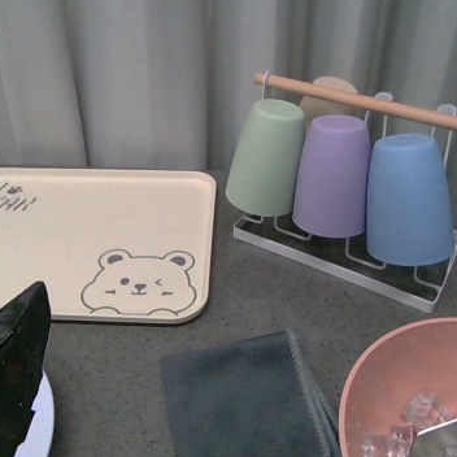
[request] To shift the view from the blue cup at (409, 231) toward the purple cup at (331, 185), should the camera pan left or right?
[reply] left
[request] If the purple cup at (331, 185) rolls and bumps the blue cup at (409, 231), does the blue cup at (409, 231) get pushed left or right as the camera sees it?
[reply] right
